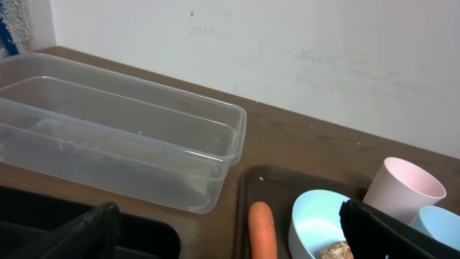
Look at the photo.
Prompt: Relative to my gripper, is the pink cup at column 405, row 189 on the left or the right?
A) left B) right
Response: B) right

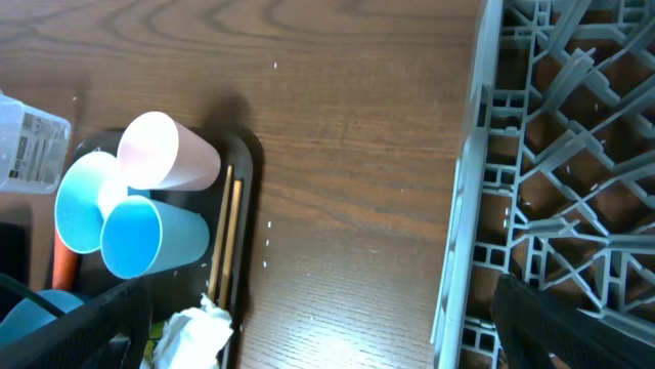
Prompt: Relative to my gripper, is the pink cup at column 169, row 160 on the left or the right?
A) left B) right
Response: A) left

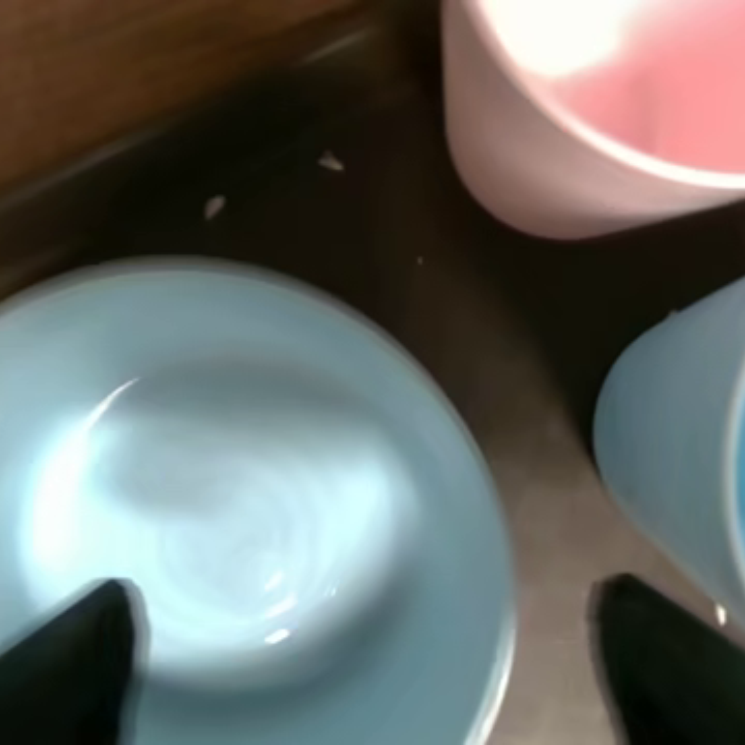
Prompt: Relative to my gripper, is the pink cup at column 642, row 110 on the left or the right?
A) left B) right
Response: B) right

